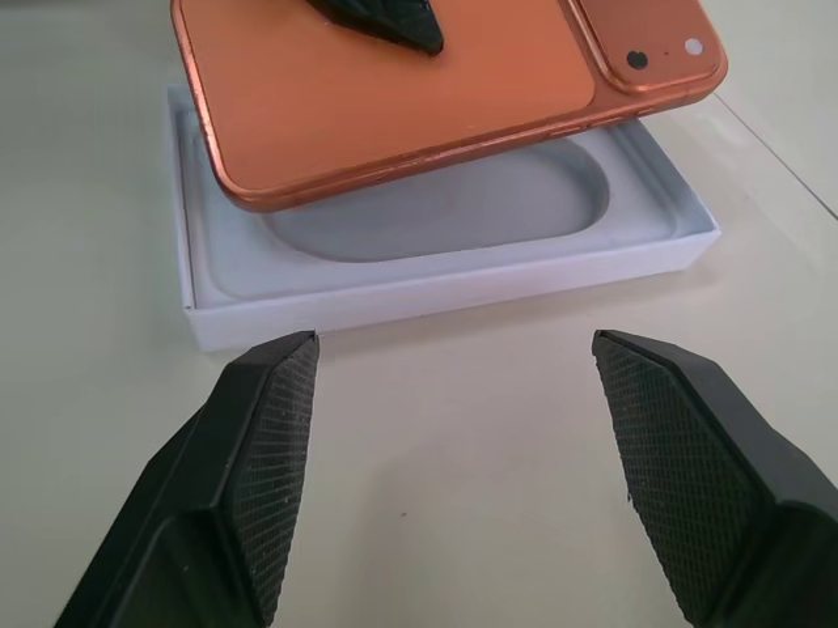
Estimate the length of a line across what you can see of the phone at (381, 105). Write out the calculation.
Real size ≈ 15.5 cm
Edges: (197, 105), (680, 105)
Size in the image = 680 - 197 = 483 px
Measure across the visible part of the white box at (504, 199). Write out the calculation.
Real size ≈ 18.8 cm
Edges: (176, 219), (691, 189)
Size in the image = sqrt((691 - 176)^2 + (219 - 189)^2) = 516 px
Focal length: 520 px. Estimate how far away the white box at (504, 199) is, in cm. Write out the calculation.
Depth = focal length * real size / size in the image = 520 * 18.8 / 516 = 18.9 cm
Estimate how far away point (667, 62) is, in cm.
16.9
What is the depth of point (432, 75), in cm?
15.4
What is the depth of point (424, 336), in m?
0.16
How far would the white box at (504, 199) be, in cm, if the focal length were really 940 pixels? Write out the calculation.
Depth = focal length * real size / size in the image = 940 * 18.8 / 516 = 34.2 cm
